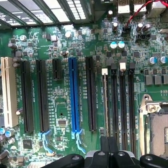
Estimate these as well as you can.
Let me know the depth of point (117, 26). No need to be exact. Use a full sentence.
The z-distance from the camera to point (117, 26) is 181 mm.

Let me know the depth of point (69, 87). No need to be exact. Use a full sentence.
The z-distance from the camera to point (69, 87) is 198 mm.

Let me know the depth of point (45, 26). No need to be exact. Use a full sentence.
The z-distance from the camera to point (45, 26) is 199 mm.

